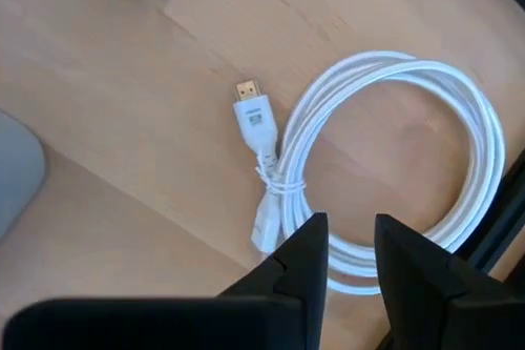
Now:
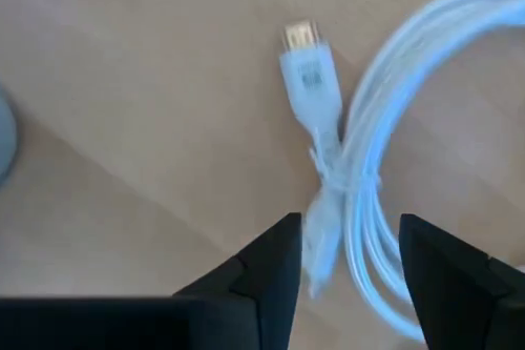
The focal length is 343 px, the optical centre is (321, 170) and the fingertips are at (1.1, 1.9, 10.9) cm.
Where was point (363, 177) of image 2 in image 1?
[294, 184]
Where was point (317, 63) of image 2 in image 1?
[260, 108]
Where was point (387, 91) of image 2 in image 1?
[306, 128]
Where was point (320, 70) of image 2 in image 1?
[262, 113]
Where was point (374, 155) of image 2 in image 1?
[300, 168]
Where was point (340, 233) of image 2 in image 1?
[279, 221]
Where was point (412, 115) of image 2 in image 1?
[325, 139]
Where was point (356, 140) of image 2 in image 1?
[288, 159]
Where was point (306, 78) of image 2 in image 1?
[252, 119]
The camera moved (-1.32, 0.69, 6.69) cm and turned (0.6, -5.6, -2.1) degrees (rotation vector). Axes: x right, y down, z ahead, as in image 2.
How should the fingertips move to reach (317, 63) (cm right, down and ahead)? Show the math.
Match in image 1: (260, 108)
Lens distortion: small
Without the rotation = (260, 108) rotated by (-0.6, 5.6, 2.1) degrees = (296, 111)
Disparity in y = 111 − 63 = 48 px
Pixels from centre = 111 − 170 = -59 px
Depth = (focal length × move down − pixels from centre × move ahead) ÷ disparity = (343 × 0.69 − (-59) × 6.69) ÷ 48 = (236.67 − (-394.71)) ÷ 48 = 631.38 ÷ 48 = 13.2 cm
Right of the camera = (x − centre x) × depth ÷ focal length = (317 − 321) × 13.2 ÷ 343 = -0.2 cm
Down from the camera = (y − centre y) × depth ÷ focal length = (63 − 170) × 13.2 ÷ 343 = -4.1 cm
From the fingertips = (right, down, depth) − fingertips = (-0.2, -4.1, 13.2) − (1.1, 1.9, 10.9) = (-1.3, -6.0, 2.3) cm
Would closing now pinch that exact spot? no
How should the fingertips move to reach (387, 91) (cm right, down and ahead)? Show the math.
Match in image 1: (306, 128)
Lens distortion: small
Without the rotation = (306, 128) rotated by (-0.6, 5.6, 2.1) degrees = (341, 132)
Disparity in x = 341 − 387 = -46 px
Pixels from centre = 341 − 321 = 20 px
Depth = (focal length × move right − pixels from centre × move ahead) ÷ disparity = (343 × (-1.32) − 20 × 6.69) ÷ (-46) = (-452.76 − 133.8) ÷ (-46) = -586.56 ÷ (-46) = 12.8 cm
Right of the camera = (x − centre x) × depth ÷ focal length = (387 − 321) × 12.8 ÷ 343 = 2.5 cm
Down from the camera = (y − centre y) × depth ÷ focal length = (91 − 170) × 12.8 ÷ 343 = -2.9 cm
From the fingertips = (right, down, depth) − fingertips = (2.5, -2.9, 12.8) − (1.1, 1.9, 10.9) = (1.4, -4.8, 1.9) cm
Would closing now pinch that exact spot? no
